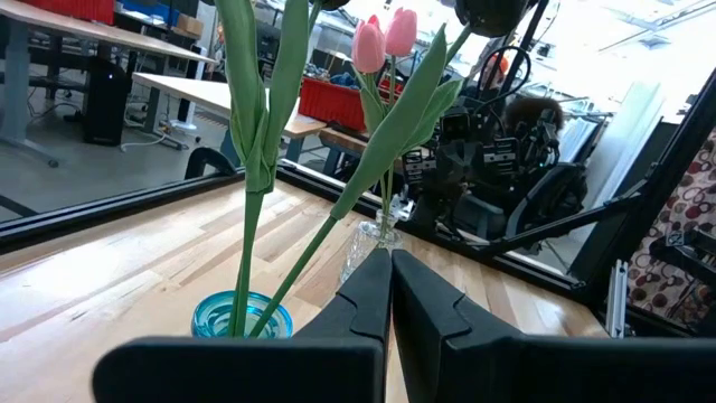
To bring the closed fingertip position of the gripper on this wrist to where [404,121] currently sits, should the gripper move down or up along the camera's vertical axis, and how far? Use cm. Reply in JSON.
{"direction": "up", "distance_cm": 5.8}

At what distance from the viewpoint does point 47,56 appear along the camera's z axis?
286.5 centimetres

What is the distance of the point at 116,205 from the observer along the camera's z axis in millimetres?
451

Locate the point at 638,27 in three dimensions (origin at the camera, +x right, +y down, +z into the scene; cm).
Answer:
(335.9, -213.9, 432.7)

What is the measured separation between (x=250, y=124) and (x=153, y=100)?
155.59 inches

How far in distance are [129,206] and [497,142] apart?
0.544m

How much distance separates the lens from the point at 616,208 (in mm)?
680

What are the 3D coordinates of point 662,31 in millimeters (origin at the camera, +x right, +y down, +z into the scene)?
(3566, -2033, 4224)

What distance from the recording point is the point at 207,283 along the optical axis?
1.300ft

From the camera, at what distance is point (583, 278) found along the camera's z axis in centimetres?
73.8

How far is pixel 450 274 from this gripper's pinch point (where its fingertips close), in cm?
56.1

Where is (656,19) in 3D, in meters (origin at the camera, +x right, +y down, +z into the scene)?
(3.498, -2.185, 4.238)

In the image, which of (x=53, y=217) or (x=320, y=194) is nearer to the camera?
(x=53, y=217)

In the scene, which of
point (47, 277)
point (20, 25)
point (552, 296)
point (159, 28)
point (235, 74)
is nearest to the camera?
point (235, 74)

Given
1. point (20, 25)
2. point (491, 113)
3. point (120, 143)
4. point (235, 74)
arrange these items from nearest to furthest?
point (235, 74), point (491, 113), point (20, 25), point (120, 143)

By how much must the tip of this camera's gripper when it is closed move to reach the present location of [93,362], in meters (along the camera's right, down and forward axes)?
(-0.211, 0.099, 0.159)

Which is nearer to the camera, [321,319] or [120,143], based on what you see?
[321,319]

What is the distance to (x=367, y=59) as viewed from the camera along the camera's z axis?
0.327 m

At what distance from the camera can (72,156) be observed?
2.632 metres

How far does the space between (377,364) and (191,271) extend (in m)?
0.424

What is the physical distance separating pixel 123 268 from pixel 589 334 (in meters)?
0.688

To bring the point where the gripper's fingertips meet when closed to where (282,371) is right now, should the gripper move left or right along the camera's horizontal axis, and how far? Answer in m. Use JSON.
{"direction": "left", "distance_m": 0.018}

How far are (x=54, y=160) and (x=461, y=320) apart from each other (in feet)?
10.266

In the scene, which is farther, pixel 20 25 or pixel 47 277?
pixel 20 25

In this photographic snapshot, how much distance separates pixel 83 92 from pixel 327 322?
393.2 centimetres

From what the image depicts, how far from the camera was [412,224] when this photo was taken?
0.768 meters

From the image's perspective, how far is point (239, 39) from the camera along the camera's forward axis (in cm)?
15.4
